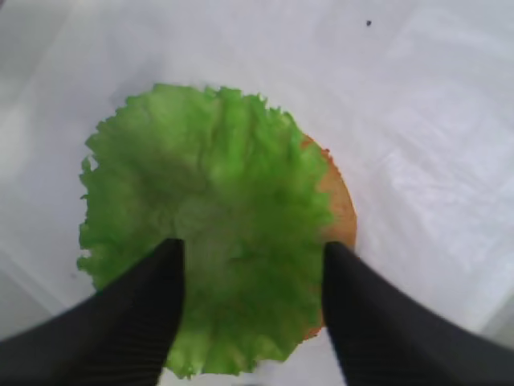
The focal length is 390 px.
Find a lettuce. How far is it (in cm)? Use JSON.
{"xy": [204, 240], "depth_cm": 15.5}
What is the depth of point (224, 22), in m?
0.170
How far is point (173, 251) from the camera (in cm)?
10.7
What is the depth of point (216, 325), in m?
0.155
